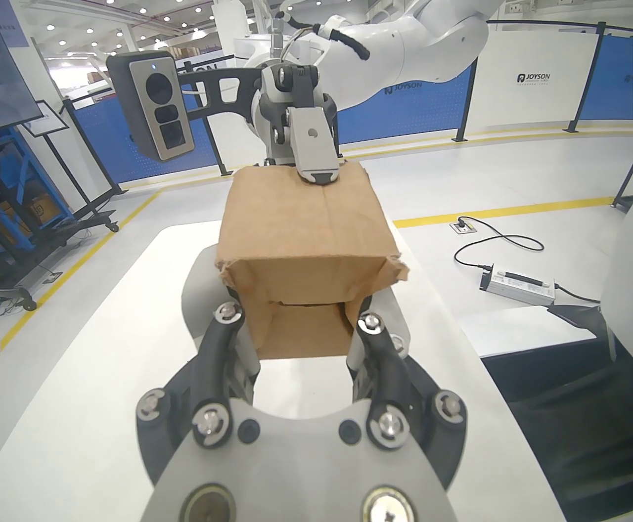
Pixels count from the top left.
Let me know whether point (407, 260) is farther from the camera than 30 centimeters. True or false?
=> True
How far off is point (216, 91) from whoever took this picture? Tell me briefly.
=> Along the camera's viewing axis, point (216, 91) is 19.8 centimeters out.
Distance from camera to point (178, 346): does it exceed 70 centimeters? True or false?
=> False
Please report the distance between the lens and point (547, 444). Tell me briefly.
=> From the viewpoint of this photo, point (547, 444) is 41.6 centimeters away.
